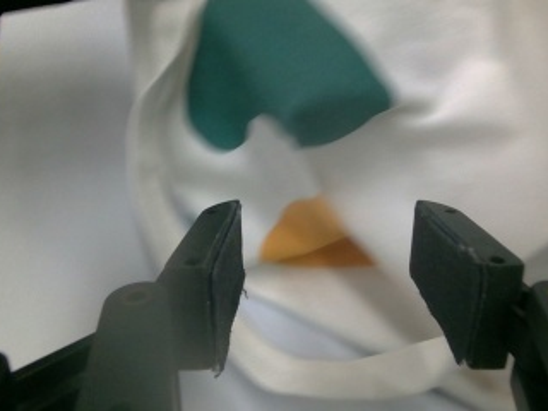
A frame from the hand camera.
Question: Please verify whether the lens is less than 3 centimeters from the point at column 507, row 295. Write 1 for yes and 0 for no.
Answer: 0

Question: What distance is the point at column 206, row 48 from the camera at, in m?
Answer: Somewhere near 0.177 meters.

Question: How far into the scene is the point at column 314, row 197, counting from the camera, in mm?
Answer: It's roughly 170 millimeters from the lens.

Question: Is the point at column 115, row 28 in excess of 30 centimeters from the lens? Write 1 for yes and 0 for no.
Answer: 1

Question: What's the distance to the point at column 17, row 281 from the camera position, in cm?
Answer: Depth: 21.2 centimeters.

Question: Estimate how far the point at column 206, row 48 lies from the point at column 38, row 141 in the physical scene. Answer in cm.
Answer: Best guess: 17.5 centimeters.

